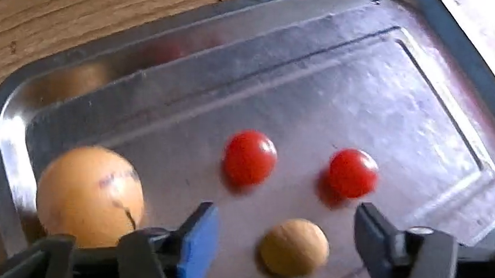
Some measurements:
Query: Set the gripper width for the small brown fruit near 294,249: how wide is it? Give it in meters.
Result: 0.030 meters
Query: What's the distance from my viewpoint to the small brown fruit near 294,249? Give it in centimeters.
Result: 18.0 centimeters
